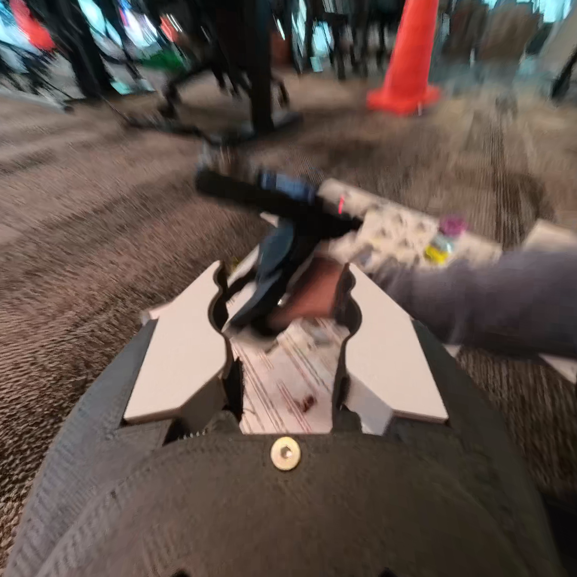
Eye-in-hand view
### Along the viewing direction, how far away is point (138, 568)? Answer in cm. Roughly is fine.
4

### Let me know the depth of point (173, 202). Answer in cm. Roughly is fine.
58

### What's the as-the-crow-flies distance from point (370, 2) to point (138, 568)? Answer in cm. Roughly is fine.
300

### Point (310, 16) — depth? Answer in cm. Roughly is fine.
198

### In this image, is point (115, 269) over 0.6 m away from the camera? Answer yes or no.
no

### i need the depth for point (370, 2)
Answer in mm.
1886

